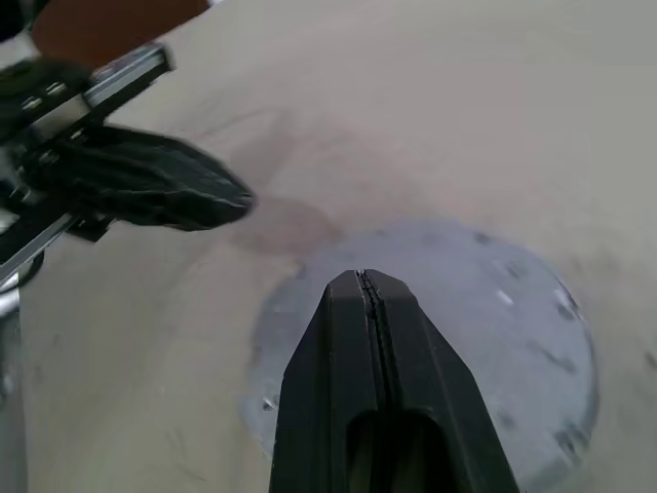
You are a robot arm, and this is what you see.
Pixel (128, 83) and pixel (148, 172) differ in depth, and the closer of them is pixel (148, 172).
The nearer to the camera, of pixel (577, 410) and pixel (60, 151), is pixel (577, 410).
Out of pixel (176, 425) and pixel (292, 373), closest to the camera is pixel (292, 373).
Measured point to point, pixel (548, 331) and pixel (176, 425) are 139 mm apart.
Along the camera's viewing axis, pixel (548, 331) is 96 mm out.
